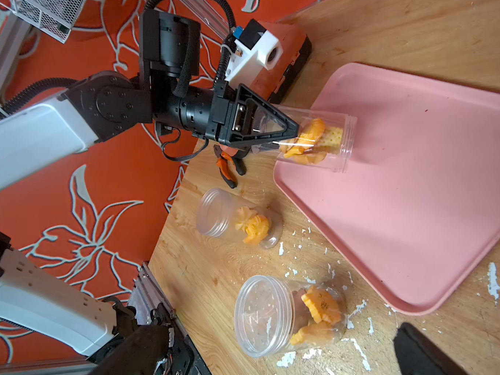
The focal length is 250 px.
Q: Estimate how far the pink tray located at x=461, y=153 sits to the left or right of the gripper tips. (in centimeters) Digits only. Positive means right.
A: 19.2
Q: In the wrist camera, up or down from the end effector centerline, how far is the pink tray in centimeters? Digits only. Use signs: + is down.
A: -1.1
Q: how far ahead of the gripper tips is the pink tray along its axis
(in centimeters) Digits only.
A: 18.9
Q: Check whether the end effector's approach axis comes within 4 cm of the jar located at x=288, y=314. (Y/N)
A: N
